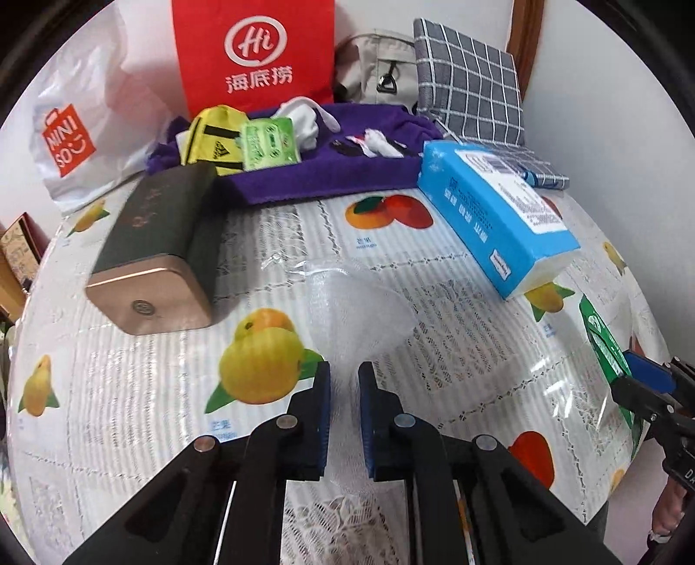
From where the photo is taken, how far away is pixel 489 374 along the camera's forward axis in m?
0.155

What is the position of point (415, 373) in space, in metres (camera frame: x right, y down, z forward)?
(0.044, 0.043, 0.155)

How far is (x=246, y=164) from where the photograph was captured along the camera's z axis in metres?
0.217

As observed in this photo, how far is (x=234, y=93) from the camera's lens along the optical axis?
0.907 ft

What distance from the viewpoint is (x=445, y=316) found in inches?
7.05

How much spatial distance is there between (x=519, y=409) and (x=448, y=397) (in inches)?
2.23

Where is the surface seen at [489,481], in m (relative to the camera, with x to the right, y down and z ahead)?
(0.037, 0.045, 0.049)

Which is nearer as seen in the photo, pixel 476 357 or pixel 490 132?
pixel 476 357

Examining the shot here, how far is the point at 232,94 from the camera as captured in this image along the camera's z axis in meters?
0.278

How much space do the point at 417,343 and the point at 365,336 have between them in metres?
0.061

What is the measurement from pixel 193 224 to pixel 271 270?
0.229 ft

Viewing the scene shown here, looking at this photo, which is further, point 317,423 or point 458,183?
point 458,183

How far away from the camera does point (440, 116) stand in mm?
319

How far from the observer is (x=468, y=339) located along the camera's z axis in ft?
0.555

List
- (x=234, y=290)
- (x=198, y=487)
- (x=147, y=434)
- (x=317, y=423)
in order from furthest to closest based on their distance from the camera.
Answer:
(x=234, y=290) → (x=147, y=434) → (x=317, y=423) → (x=198, y=487)

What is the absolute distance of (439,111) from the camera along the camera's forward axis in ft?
1.027

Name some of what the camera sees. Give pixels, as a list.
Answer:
- white face mask [356, 313]

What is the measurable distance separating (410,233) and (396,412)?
0.177 m
